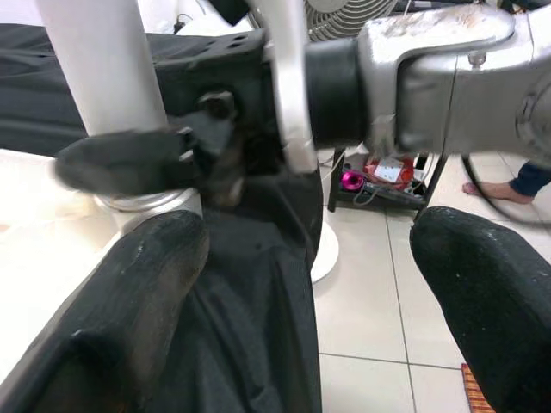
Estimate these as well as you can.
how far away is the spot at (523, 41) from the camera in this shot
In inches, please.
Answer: 4.5 inches
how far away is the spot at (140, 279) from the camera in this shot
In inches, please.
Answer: 2.5 inches
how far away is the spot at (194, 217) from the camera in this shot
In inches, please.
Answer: 3.7 inches
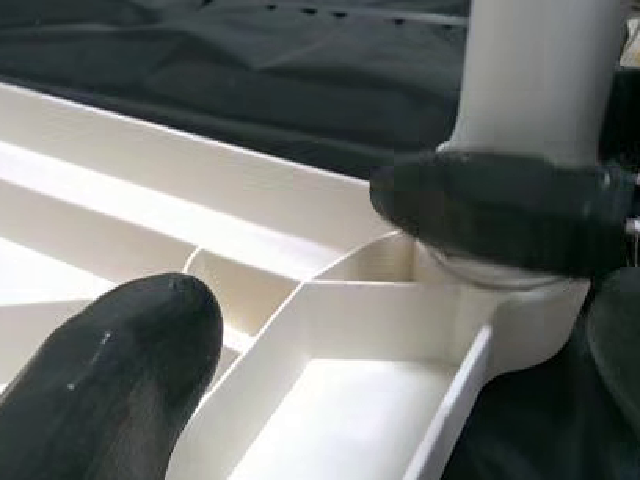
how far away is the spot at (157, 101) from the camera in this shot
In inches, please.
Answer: 13.2 inches
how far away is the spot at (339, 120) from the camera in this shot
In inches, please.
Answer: 12.7 inches
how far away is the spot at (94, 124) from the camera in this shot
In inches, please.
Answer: 10.4 inches
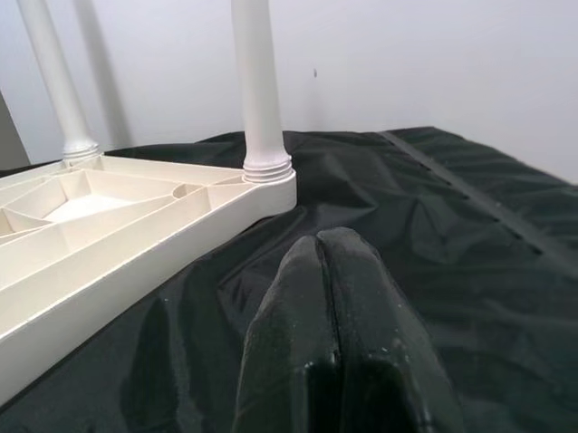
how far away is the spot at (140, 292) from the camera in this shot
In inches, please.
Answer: 9.8 inches
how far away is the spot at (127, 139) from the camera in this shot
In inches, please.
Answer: 26.0 inches
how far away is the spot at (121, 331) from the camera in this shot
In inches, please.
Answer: 8.4 inches
